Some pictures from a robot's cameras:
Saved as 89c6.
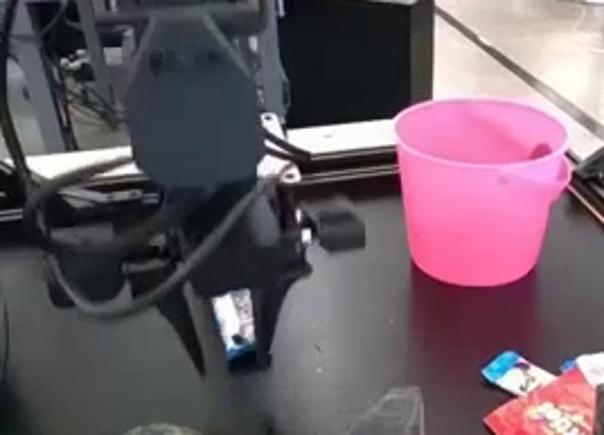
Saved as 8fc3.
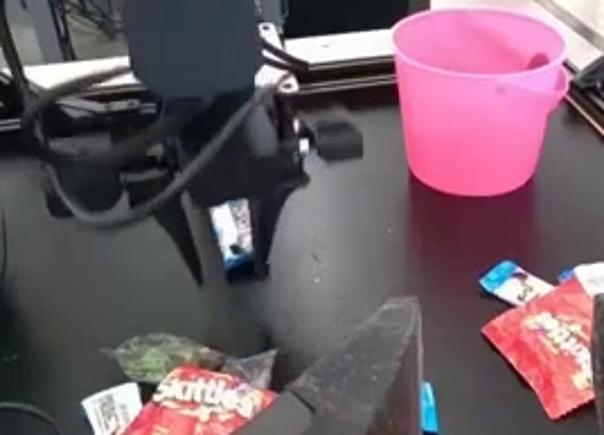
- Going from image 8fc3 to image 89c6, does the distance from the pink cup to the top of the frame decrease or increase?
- increase
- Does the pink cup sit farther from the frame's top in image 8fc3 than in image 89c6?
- no
